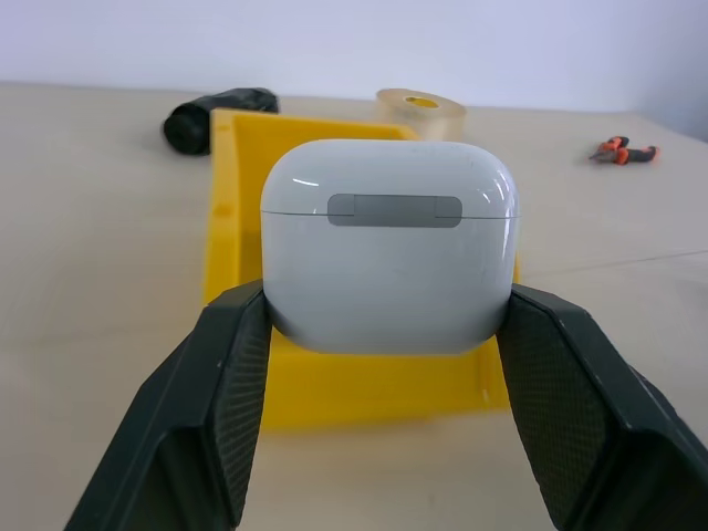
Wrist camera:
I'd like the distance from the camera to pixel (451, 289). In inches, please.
3.4 inches.
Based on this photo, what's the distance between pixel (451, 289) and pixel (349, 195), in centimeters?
2.7 centimeters.
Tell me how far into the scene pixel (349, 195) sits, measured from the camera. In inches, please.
3.3 inches.
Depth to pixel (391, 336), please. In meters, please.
0.089 meters.
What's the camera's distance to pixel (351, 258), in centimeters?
8.5 centimeters.
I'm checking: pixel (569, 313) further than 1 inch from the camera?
Yes.
